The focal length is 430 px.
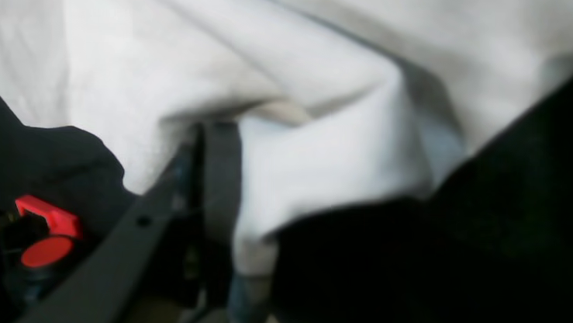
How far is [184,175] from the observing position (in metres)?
0.096

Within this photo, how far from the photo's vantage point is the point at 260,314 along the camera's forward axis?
0.294ft

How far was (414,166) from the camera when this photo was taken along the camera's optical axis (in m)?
0.083

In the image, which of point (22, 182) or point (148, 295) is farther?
point (22, 182)

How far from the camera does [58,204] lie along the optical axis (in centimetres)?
22.1

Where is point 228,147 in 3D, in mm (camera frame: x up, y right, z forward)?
(3, -13, 95)

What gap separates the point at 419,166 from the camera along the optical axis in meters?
0.085

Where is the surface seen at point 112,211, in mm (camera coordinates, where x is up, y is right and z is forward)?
(-24, -83, 193)

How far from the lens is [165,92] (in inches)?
4.88

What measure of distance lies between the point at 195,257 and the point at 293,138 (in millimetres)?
35

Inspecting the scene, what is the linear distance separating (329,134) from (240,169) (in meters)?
0.021

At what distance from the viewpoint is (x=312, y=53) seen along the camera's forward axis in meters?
0.095

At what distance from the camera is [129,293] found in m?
0.064

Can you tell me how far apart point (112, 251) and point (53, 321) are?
20 mm

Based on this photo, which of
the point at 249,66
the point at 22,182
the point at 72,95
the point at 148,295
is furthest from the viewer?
the point at 22,182

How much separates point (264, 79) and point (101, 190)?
12.5 cm

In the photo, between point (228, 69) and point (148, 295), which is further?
point (228, 69)

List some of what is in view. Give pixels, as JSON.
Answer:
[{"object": "T-shirt", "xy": [277, 64]}]
